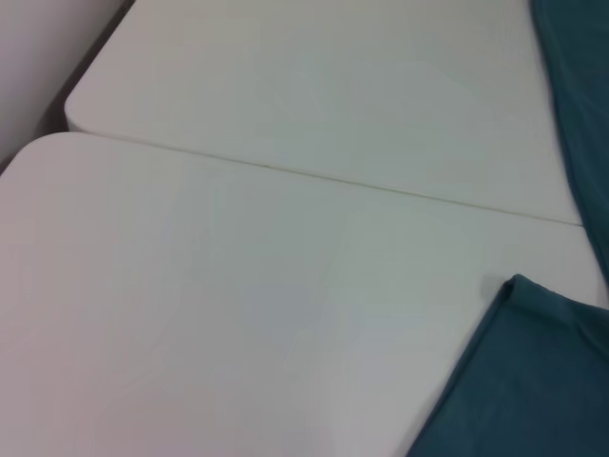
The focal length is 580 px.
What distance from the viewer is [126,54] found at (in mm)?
408

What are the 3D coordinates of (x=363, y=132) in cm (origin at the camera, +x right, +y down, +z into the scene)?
(4.4, -6.6, 38.5)

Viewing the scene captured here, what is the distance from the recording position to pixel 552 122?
42.2cm

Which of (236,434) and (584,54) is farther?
(584,54)

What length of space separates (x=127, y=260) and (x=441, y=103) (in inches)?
9.94

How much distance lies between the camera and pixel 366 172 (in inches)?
14.10

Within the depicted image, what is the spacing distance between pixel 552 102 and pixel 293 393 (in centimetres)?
31.7

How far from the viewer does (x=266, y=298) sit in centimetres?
28.4

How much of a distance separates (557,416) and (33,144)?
1.010 feet

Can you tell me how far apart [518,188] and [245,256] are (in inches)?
7.17

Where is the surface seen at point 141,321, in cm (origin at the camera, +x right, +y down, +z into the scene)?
(-7.2, 4.1, 26.7)

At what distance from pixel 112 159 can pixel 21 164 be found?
48mm

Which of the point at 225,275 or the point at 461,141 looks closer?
the point at 225,275

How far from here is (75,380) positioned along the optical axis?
0.244 meters

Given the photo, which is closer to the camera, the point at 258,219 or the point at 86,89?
the point at 258,219

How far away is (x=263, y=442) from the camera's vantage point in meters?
0.236

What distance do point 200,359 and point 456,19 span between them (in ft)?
1.300

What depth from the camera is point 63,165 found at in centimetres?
32.8

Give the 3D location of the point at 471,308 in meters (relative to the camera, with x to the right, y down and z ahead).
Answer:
(0.088, 0.039, 0.297)

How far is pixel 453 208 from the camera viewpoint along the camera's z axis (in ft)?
1.135

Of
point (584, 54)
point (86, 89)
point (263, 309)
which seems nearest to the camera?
point (263, 309)

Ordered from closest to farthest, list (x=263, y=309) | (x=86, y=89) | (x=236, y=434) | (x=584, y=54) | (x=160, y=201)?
(x=236, y=434) → (x=263, y=309) → (x=160, y=201) → (x=86, y=89) → (x=584, y=54)

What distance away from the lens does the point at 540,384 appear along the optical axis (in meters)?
0.271
